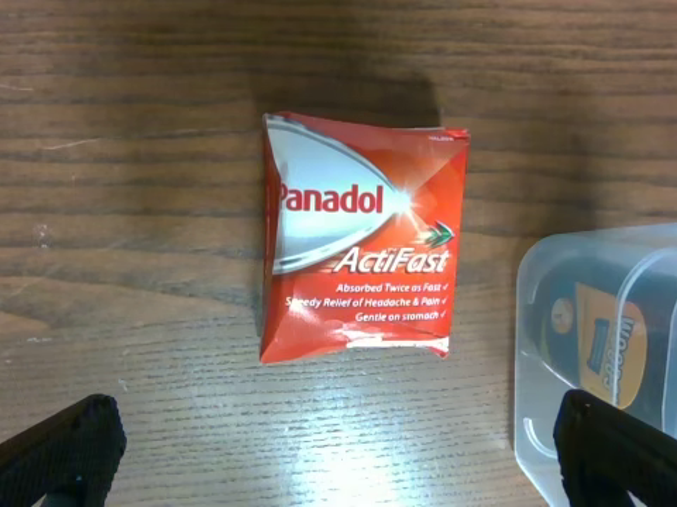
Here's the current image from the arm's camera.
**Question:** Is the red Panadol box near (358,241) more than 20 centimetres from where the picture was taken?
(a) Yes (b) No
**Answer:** b

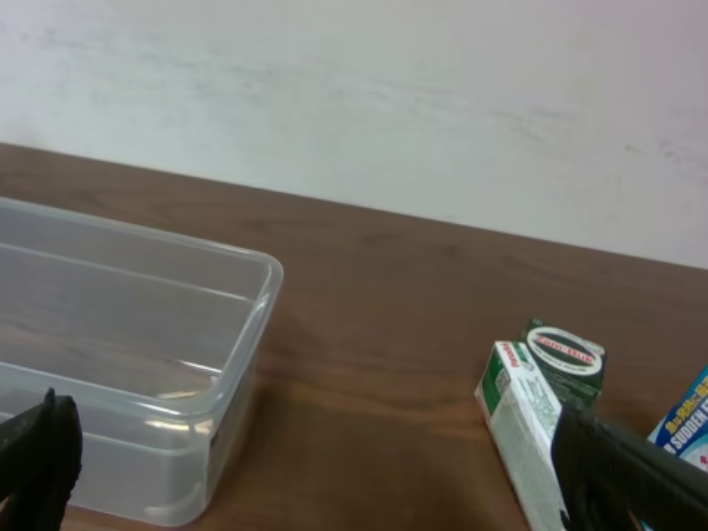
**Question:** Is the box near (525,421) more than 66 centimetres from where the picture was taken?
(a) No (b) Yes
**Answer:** a

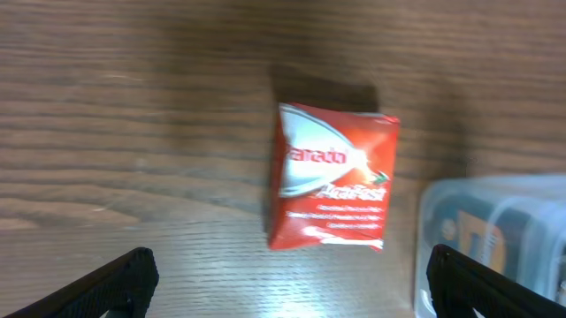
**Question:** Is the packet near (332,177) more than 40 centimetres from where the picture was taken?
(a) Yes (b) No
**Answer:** b

